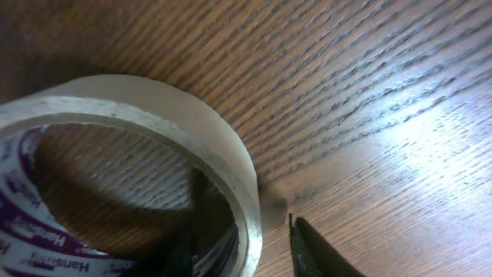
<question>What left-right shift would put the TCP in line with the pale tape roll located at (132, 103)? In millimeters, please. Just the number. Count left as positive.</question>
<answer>25</answer>
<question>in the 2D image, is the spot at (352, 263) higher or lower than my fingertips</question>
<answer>lower</answer>
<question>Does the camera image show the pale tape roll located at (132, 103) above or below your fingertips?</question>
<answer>above</answer>
